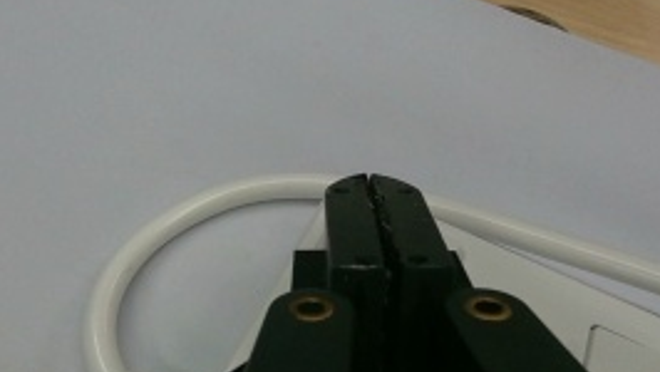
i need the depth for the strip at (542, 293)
0.113 meters
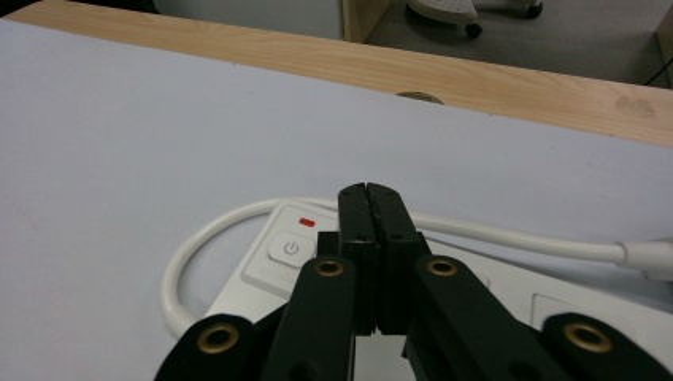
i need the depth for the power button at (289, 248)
0.135 meters
